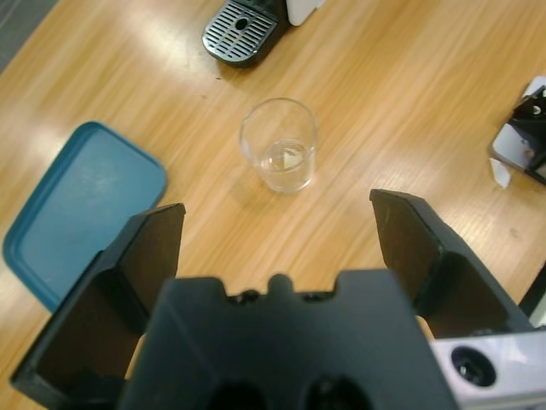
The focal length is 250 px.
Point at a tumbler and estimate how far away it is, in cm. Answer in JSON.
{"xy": [279, 154], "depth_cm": 31.5}
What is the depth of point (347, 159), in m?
0.301
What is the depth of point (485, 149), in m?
0.279
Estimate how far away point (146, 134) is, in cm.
34.9
